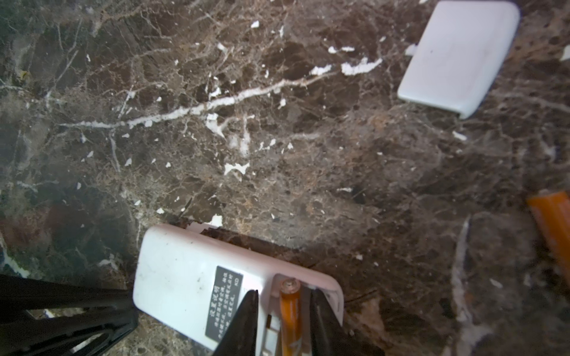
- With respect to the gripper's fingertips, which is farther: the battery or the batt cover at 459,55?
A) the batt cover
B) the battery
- A
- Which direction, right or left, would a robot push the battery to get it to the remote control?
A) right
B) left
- B
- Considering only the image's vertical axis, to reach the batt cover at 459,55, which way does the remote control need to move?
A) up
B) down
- A
